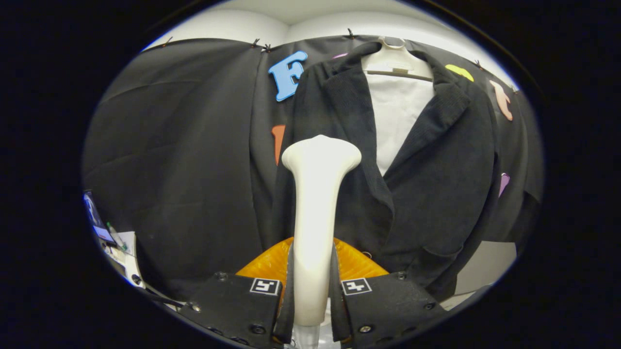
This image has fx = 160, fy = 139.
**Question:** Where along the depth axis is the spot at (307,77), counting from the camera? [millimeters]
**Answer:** Somewhere near 263 mm.

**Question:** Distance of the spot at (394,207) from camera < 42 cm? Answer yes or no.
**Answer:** yes

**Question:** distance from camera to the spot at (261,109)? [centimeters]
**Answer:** Approximately 75.8 cm.

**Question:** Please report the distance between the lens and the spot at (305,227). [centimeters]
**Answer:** Around 11.6 cm.

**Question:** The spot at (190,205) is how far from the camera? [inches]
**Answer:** Roughly 22.0 in from the viewpoint.

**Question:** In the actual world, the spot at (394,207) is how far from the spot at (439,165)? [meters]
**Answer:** ~0.099 m

